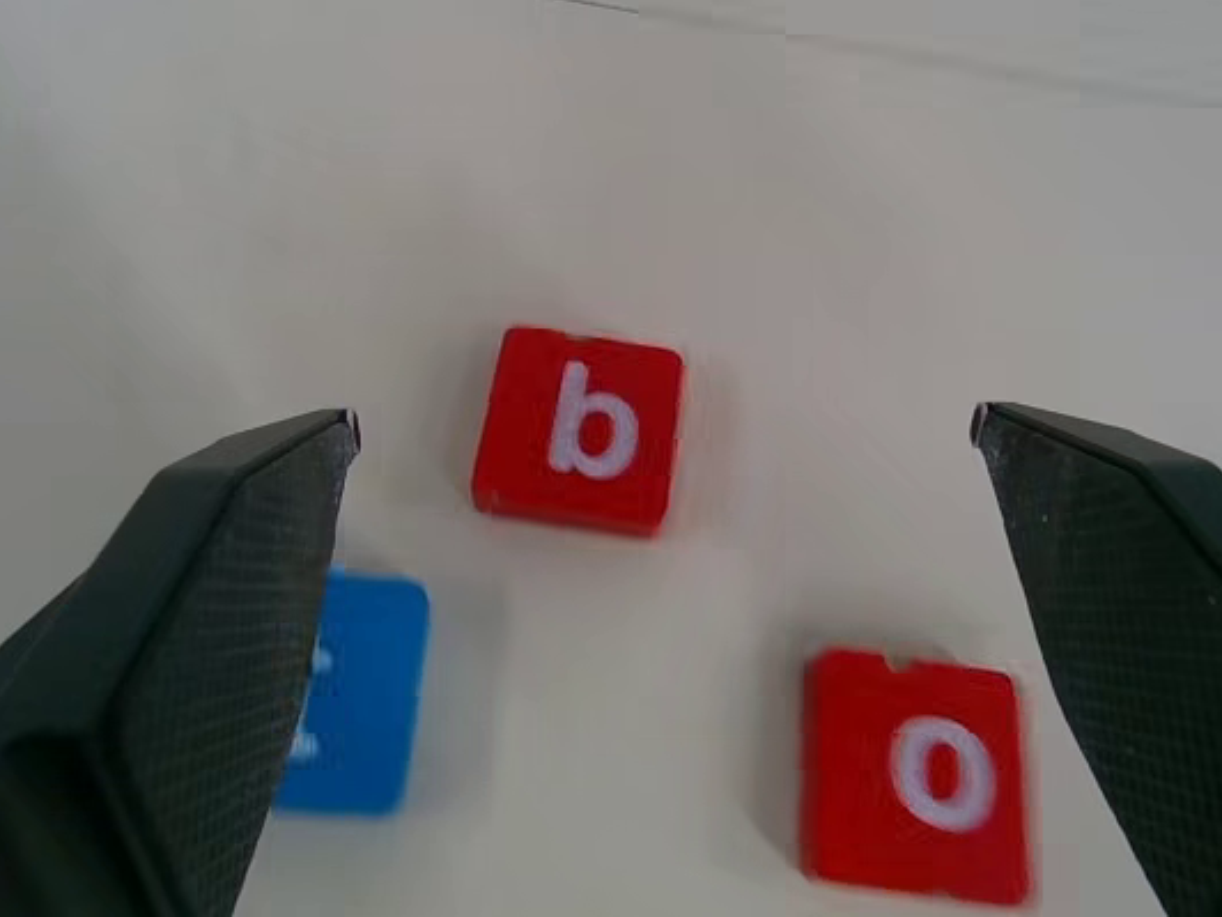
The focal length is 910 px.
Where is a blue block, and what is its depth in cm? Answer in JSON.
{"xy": [354, 734], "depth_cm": 12.8}
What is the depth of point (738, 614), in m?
0.149
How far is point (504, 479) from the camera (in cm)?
14.8
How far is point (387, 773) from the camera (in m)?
0.127
